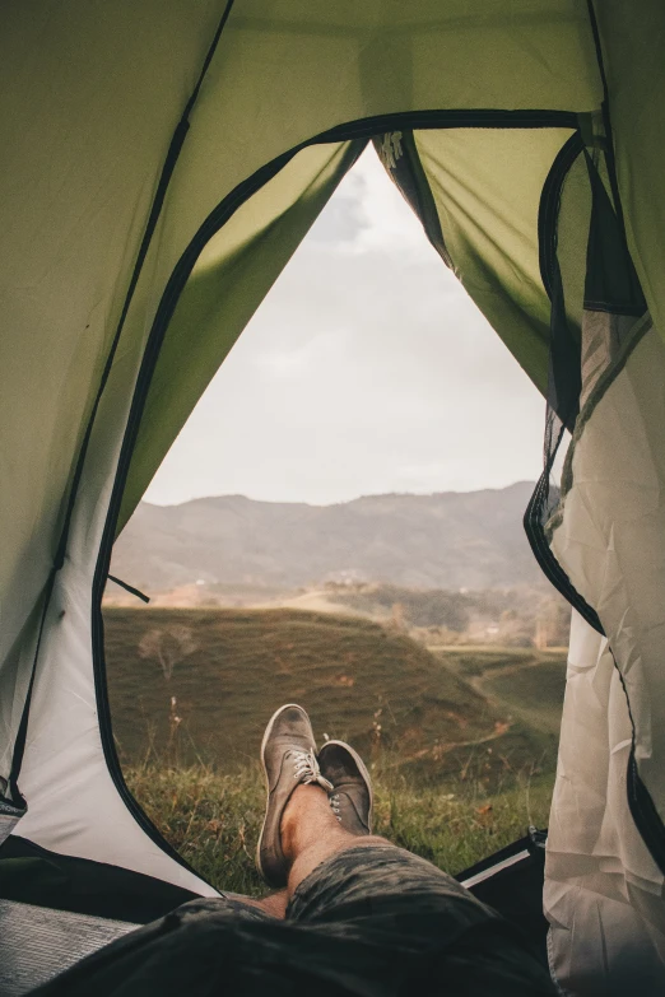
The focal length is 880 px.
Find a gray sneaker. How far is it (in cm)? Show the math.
Position in the image: (283, 782)
Edge pixels: (269, 884), (294, 703)
Span in the image = √((294 − 269)² + (884 − 703)²) = 183 px
Actual span ≈ 27.0 cm
Distance = focal length × actual span / span in the image = 880 × 27.0 / 183 = 129.8 cm
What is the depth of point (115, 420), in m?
1.118
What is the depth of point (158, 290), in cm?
111.2
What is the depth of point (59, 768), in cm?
110.3
